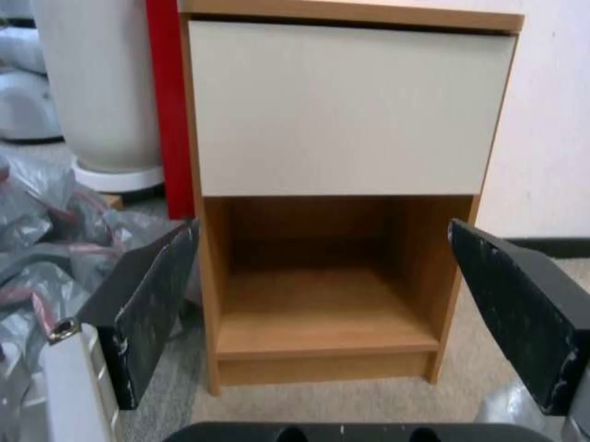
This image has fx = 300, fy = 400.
1. Pick the farther one: the spot at 498,204 or the spot at 410,294. Format: JSON
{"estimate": "spot at 498,204"}
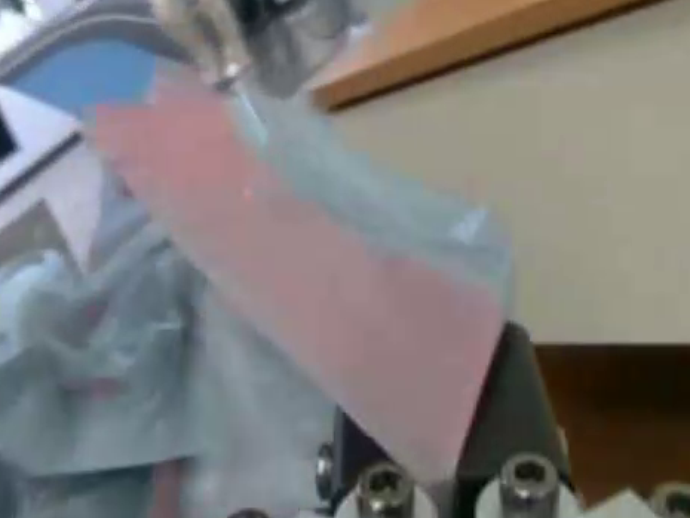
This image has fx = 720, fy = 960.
2. Pick the farther one: the spot at 652,92 or the spot at 497,98. Format: JSON
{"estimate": "spot at 497,98"}
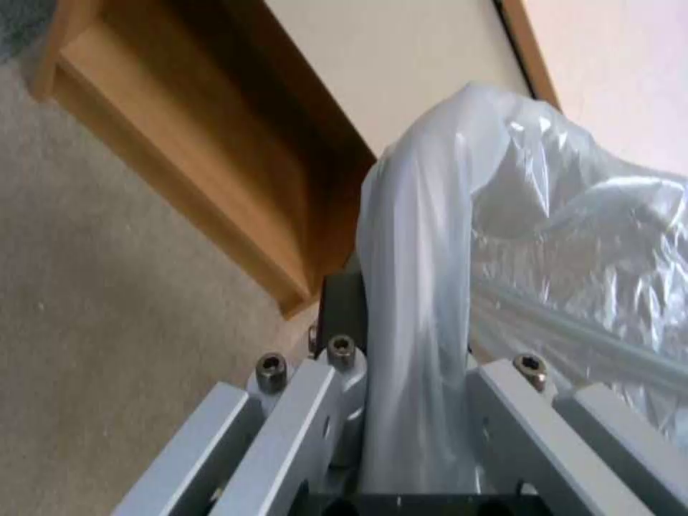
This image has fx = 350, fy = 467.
3. Pick the farther one: the spot at 247,362 or the spot at 34,321. Format: JSON
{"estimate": "spot at 247,362"}
